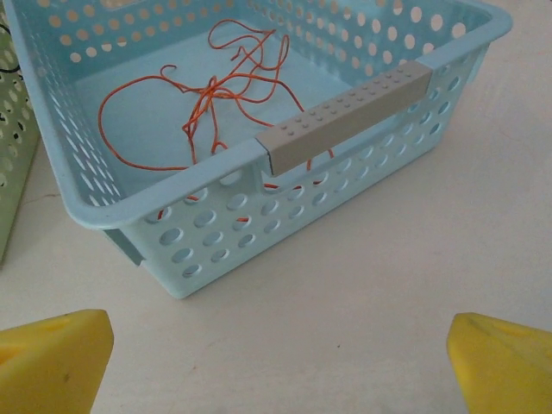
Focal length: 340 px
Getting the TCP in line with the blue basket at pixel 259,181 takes 1 centimeter left and 2 centimeters up.
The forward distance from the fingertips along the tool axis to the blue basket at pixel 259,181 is 5 centimeters.
